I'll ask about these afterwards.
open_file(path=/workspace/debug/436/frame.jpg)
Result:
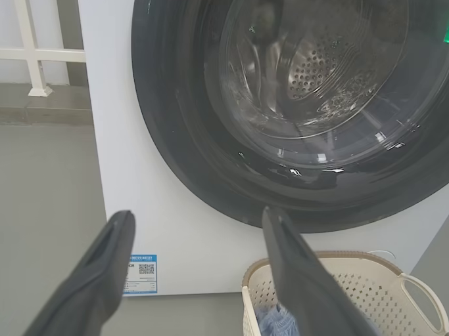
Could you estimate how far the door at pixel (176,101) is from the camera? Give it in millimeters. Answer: approximately 365 mm
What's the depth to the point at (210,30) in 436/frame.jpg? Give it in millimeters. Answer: approximately 346 mm
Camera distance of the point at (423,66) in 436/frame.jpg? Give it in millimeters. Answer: approximately 421 mm
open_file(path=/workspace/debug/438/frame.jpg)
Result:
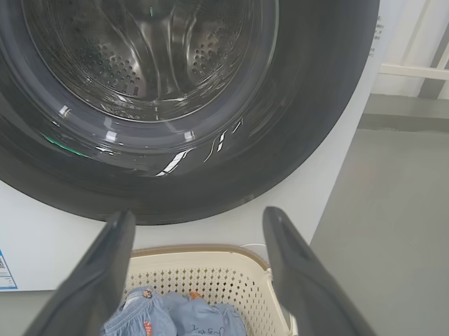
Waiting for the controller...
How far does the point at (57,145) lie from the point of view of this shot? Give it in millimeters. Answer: approximately 374 mm
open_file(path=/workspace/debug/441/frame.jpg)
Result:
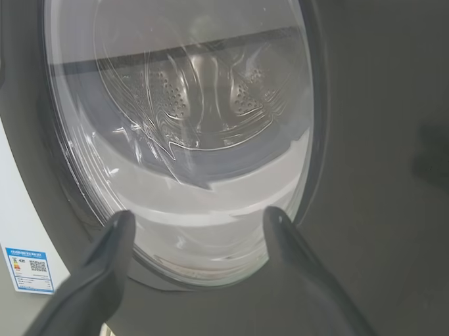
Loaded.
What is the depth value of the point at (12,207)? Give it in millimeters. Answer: approximately 458 mm
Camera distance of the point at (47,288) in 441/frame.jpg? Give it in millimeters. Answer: approximately 557 mm
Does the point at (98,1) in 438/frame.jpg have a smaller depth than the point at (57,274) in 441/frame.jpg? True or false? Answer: true
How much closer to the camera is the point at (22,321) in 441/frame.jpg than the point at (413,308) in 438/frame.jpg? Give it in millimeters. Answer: 96 mm
